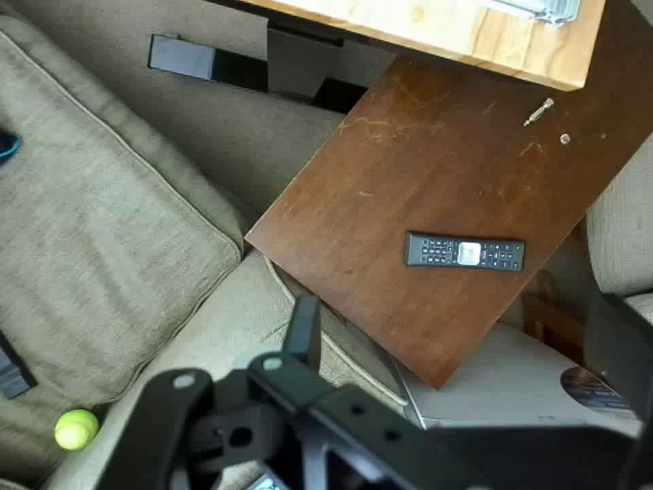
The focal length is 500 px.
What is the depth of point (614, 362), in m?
0.144
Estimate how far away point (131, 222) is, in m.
0.802
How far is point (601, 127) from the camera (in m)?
0.811
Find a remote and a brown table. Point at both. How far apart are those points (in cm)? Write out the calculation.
Remote: at (464, 252), depth ~ 78.4 cm
Brown table: at (413, 184), depth ~ 76.4 cm
Difference in the image plane ~ 13.4 cm
Depth difference = 78.4 - 76.4 = 2.0 cm
Total distance = sqrt(difference in the image plane**2 + depth difference**2) = sqrt(13.4**2 + 2.0**2) = 13.5 cm
